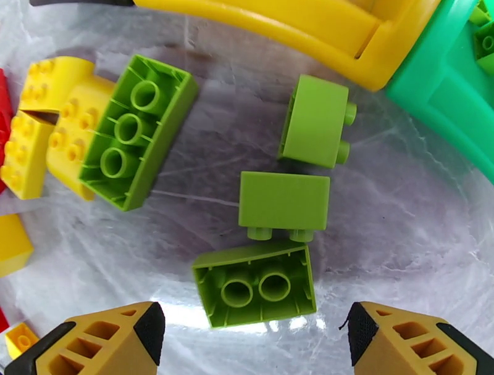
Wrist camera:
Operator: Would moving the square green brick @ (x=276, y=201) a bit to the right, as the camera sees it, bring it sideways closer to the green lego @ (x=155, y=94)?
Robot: No
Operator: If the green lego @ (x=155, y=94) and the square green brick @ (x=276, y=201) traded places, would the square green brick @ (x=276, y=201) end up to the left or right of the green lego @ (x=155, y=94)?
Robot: Left
